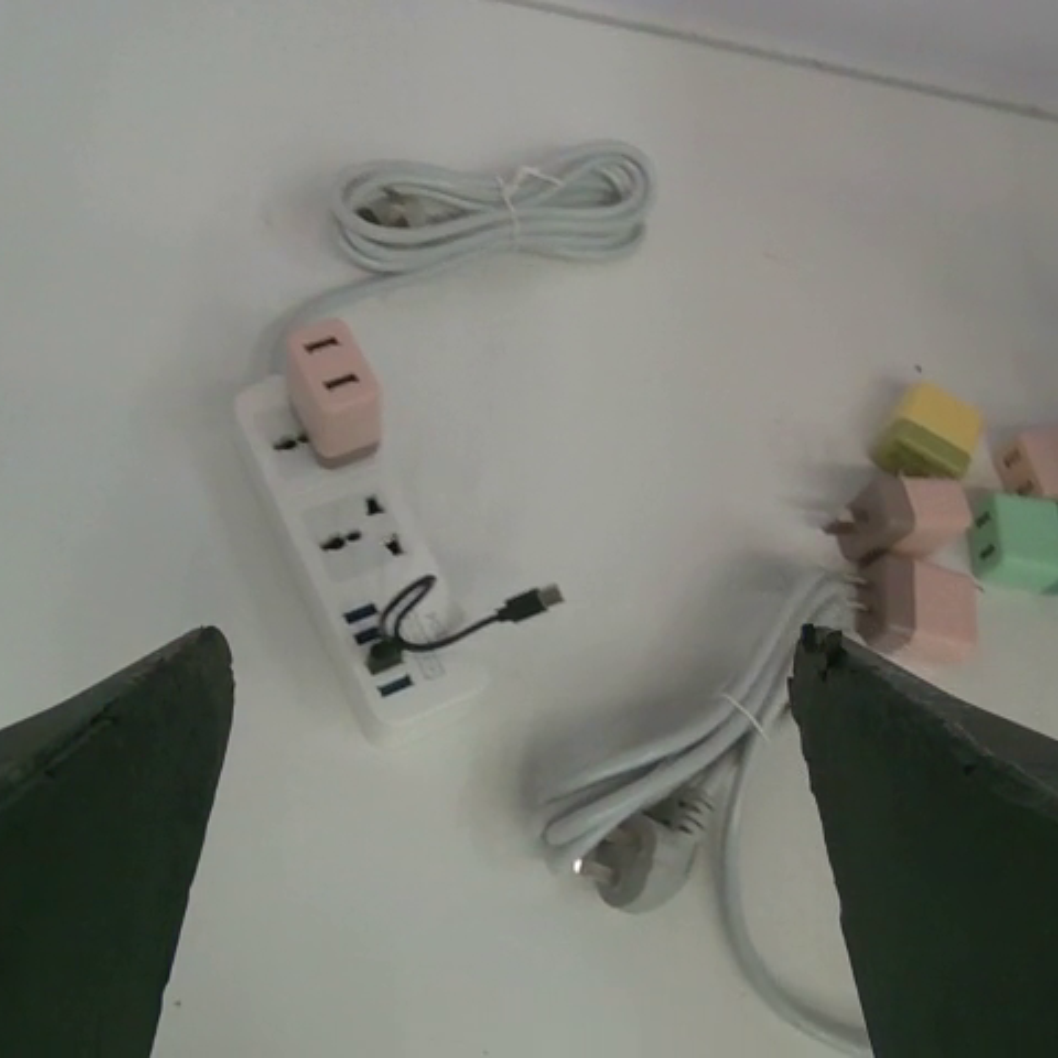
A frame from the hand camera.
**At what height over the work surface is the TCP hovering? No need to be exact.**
232 millimeters.

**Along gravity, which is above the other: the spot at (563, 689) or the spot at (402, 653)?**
The spot at (402, 653).

